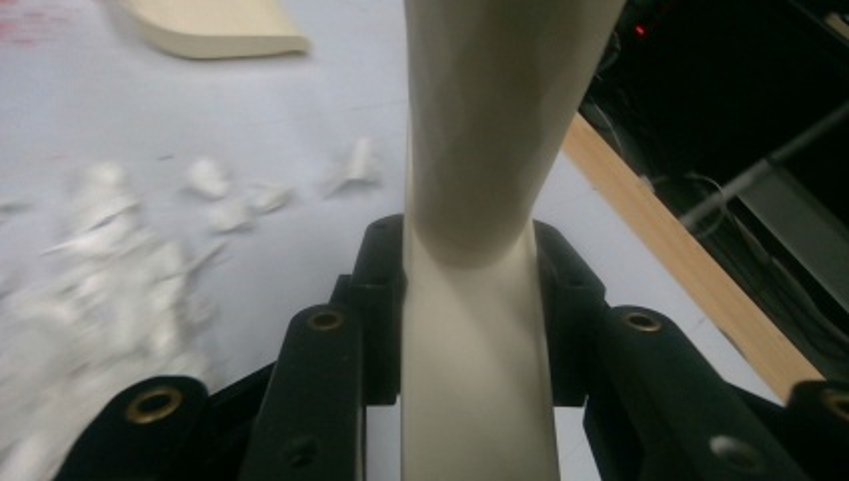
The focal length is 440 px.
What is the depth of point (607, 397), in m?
0.07
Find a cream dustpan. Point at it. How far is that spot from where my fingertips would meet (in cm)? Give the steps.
Where the fingertips would meet: pixel (458, 265), depth ≈ 11.2 cm
Cream dustpan: pixel (231, 25), depth ≈ 29.2 cm
Ahead = object depth - fingertip depth = 29.2 - 11.2 = 18.0 cm
Right of the fingertips ≈ -13.9 cm
Down from the fingertips ≈ -15.2 cm
Distance = √(ahead² + right² + down²) = √(18.0² + (-13.9)² + (-15.2)²) = 27.4 cm
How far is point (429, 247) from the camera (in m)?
0.09
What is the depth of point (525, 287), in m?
0.09
